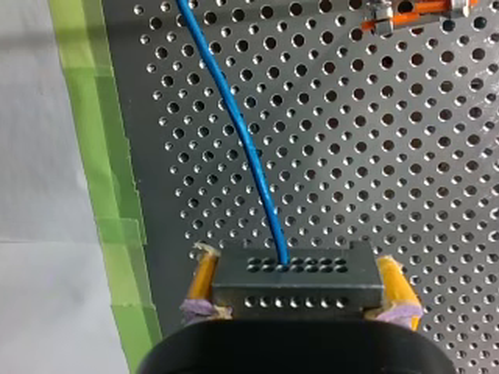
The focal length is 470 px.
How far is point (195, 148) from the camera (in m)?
0.371
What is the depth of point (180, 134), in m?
0.371
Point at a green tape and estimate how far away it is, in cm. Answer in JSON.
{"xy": [92, 117], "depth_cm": 37.0}
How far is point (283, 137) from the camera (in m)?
0.358
